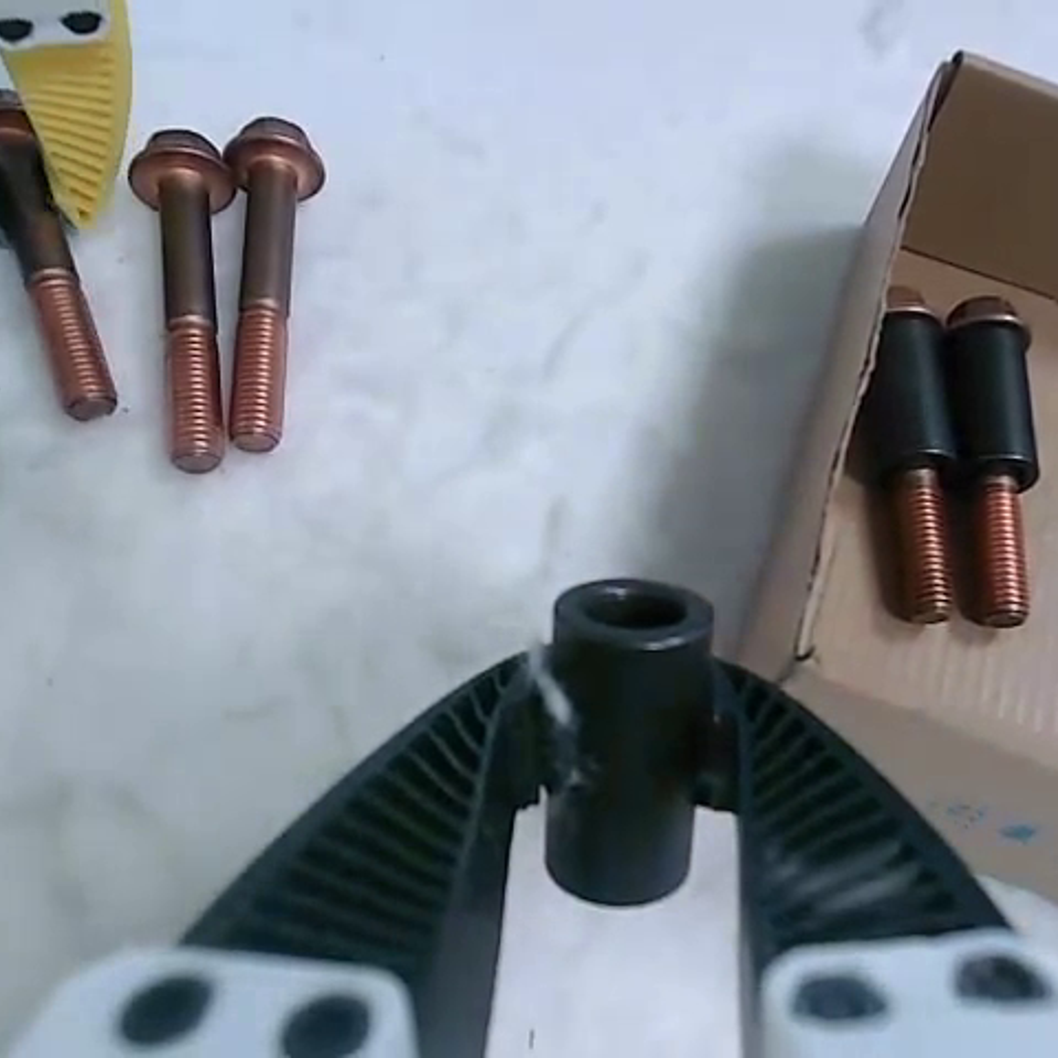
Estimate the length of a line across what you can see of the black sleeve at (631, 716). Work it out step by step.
Physical span ≈ 4.1 cm
Edge pixels: (631, 580), (631, 904)
Apparent span = 904 - 580 = 324 px
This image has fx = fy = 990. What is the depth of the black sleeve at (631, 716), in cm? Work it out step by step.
Depth = focal length * physical span / apparent span = 990 * 4.1 / 324 = 12.5 cm
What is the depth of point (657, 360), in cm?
22.6
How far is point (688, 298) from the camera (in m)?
0.236
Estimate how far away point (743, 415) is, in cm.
22.3
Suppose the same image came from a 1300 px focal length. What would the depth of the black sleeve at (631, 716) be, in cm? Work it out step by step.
Depth = focal length * physical span / apparent span = 1300 * 4.1 / 324 = 16.5 cm
